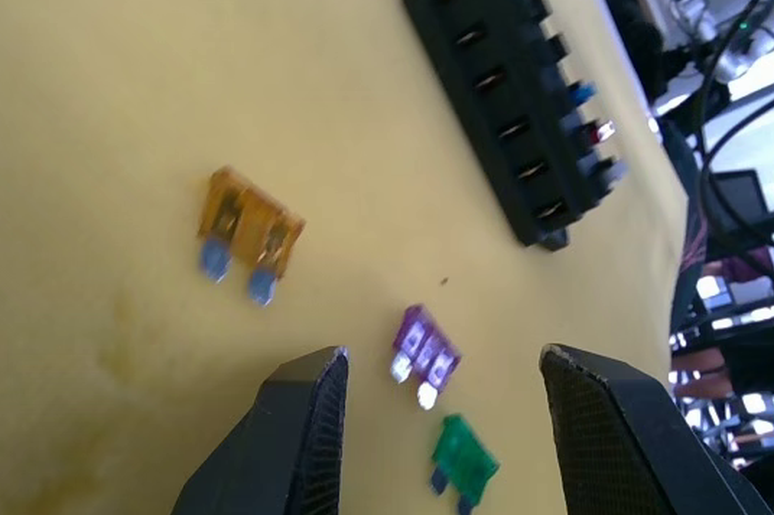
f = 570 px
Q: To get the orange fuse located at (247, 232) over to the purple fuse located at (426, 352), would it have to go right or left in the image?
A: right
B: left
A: A
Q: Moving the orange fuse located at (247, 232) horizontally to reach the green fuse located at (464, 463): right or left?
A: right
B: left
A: A
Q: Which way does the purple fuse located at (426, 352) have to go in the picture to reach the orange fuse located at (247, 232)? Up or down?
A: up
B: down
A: A
